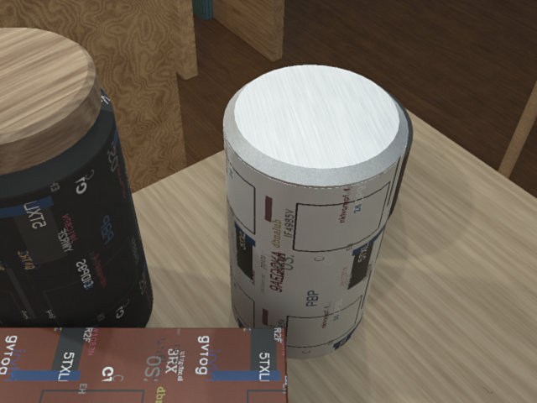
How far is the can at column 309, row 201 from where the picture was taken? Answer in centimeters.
19.0 centimeters
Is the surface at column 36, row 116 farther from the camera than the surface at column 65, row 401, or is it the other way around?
The surface at column 65, row 401
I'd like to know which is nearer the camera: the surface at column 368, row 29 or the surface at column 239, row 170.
The surface at column 239, row 170
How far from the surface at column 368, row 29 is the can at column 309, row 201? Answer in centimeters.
198.3 centimeters
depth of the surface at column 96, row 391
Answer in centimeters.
20.7 centimeters
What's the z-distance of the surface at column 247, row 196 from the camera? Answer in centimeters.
20.3 centimeters
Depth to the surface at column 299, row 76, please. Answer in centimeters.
21.8 centimeters
